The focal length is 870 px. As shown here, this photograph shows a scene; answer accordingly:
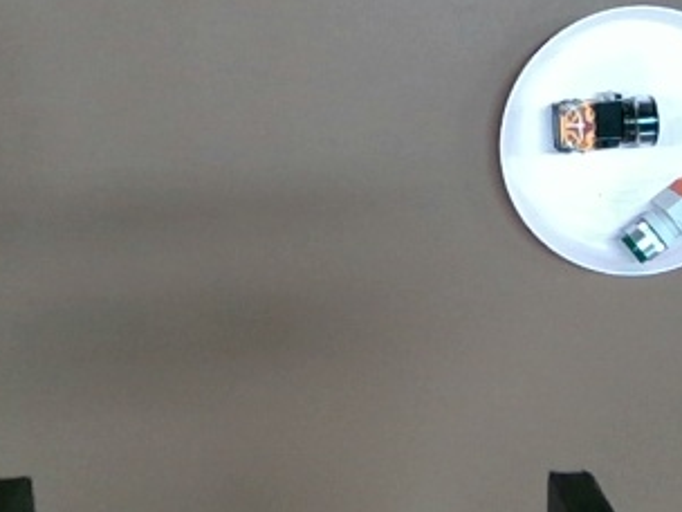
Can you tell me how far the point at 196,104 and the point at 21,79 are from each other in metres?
0.128

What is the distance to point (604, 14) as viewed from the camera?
56.7cm

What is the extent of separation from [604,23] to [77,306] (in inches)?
16.94

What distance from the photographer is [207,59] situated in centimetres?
60.5

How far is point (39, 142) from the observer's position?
0.626 m

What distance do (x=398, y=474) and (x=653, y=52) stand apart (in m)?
0.358

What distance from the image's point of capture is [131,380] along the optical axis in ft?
2.183

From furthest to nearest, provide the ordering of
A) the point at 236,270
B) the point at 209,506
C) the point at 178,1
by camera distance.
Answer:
1. the point at 209,506
2. the point at 236,270
3. the point at 178,1

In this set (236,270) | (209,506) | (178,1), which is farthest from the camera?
(209,506)

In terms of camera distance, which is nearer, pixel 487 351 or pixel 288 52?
pixel 288 52

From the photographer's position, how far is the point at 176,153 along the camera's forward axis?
0.622 metres

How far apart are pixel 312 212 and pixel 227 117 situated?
0.091 meters

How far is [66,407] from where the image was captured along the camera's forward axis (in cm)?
67.4

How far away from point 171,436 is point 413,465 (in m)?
0.184

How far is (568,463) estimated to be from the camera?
2.164 feet

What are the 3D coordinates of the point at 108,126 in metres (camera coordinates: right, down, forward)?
(-0.167, -0.093, 0.620)

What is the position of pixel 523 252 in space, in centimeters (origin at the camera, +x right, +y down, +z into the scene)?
(13.1, -0.3, 62.4)

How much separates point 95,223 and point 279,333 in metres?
0.157

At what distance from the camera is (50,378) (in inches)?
26.33

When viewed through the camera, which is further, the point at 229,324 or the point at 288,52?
the point at 229,324

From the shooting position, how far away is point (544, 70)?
1.928ft

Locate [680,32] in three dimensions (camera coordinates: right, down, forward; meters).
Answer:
(0.232, -0.152, 0.576)
